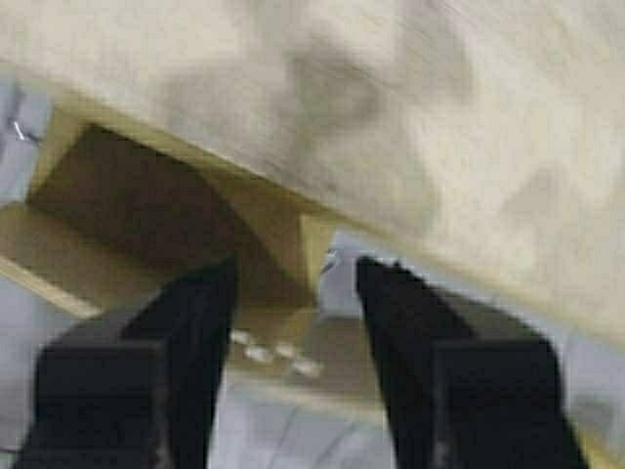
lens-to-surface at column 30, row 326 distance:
105.7 centimeters
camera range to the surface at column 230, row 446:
121.6 centimeters
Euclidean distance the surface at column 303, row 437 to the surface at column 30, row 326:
55.0 centimeters
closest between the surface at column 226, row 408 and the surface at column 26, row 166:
the surface at column 26, row 166
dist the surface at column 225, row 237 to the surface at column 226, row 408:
59.3 centimeters
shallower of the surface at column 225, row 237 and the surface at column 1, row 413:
the surface at column 225, row 237
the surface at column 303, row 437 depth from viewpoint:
128.2 centimeters
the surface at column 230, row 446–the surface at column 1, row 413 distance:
40.1 centimeters
